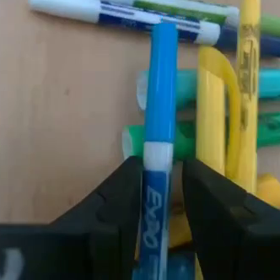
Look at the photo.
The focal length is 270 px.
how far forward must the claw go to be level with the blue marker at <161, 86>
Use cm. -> 0.8 centimetres
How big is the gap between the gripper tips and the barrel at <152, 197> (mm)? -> 14 millimetres
